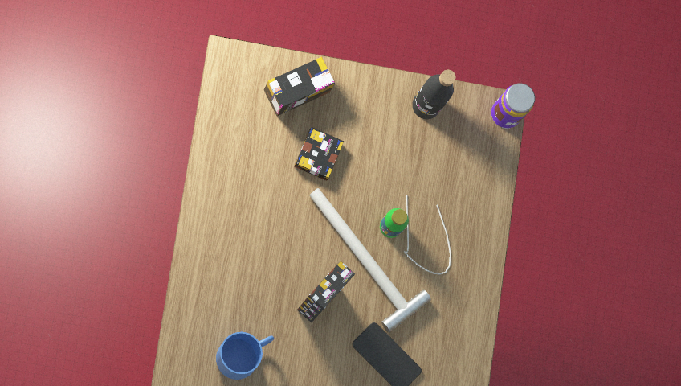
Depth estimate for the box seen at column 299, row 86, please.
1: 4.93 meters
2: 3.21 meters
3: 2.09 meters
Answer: 1: 4.93 meters
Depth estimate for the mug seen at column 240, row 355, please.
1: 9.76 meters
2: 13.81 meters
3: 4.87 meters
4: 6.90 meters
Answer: 3: 4.87 meters
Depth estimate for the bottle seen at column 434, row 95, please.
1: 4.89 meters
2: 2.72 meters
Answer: 1: 4.89 meters
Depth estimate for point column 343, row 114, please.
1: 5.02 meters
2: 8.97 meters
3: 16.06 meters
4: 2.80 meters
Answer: 1: 5.02 meters
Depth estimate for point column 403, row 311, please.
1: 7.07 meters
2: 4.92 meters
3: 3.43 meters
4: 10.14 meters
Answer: 2: 4.92 meters
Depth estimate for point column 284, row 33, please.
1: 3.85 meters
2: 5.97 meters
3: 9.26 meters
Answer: 2: 5.97 meters
